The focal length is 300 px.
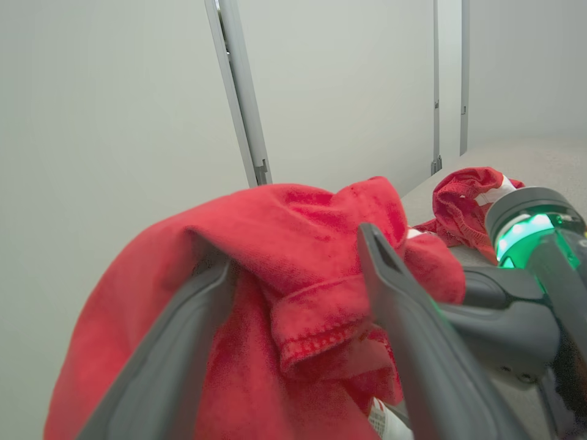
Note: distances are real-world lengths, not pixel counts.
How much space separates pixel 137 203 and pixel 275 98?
1.361 ft

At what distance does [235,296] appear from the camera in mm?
97

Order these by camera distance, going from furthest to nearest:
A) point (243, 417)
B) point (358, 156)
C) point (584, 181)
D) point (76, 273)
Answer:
point (358, 156), point (584, 181), point (76, 273), point (243, 417)

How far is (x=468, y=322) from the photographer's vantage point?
9.3cm

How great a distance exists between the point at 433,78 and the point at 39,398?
1.720m

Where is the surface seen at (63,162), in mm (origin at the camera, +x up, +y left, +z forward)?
(92, 367, 483)

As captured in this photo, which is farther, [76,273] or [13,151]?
[76,273]

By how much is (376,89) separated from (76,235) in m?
0.996

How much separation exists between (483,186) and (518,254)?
0.336 m

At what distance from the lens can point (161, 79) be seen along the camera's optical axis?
0.563 meters

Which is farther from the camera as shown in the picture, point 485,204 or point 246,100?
point 246,100

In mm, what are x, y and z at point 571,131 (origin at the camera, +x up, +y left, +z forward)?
(351, -1107, 1085)

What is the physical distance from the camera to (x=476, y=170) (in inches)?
16.43

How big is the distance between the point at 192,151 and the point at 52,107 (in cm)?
23.8

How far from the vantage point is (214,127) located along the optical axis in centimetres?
65.3

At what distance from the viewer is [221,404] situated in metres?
0.088

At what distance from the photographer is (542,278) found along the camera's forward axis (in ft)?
0.354

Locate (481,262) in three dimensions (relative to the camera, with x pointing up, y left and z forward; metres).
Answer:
(-0.064, -0.285, 0.435)

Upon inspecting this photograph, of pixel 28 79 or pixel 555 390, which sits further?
pixel 28 79

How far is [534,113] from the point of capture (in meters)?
1.170

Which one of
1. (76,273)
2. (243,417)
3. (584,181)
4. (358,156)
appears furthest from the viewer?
(358,156)

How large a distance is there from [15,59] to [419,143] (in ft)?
4.576

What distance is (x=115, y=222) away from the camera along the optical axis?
0.554m
